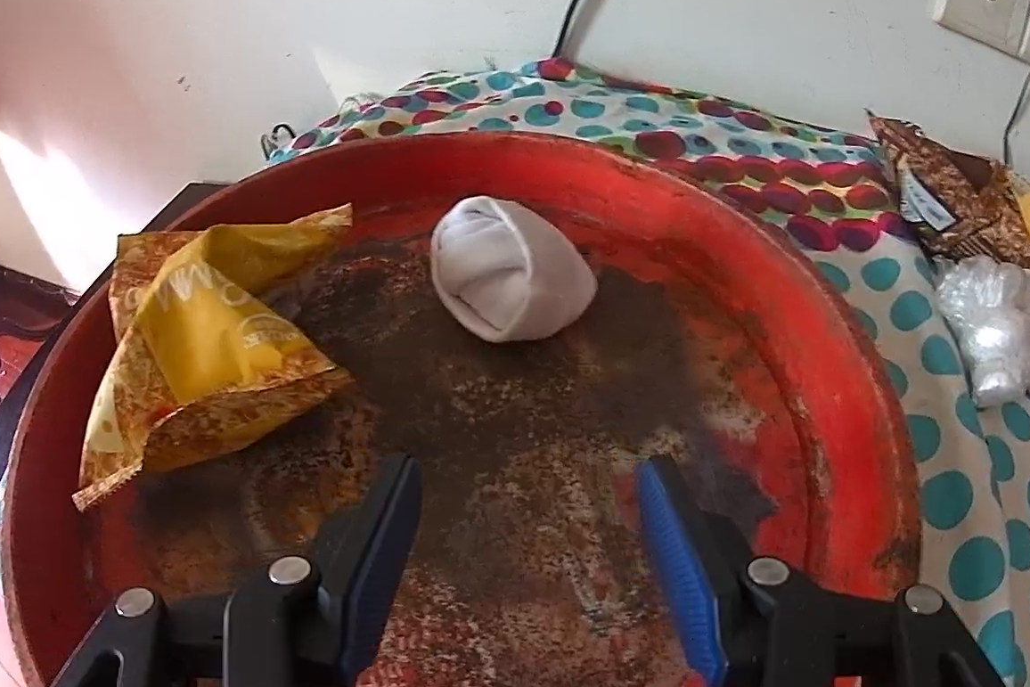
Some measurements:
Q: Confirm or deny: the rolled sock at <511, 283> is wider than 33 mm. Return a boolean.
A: True
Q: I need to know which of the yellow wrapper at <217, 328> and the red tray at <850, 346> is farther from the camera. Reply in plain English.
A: When the yellow wrapper at <217, 328> and the red tray at <850, 346> are compared by camera distance, the farther is the red tray.
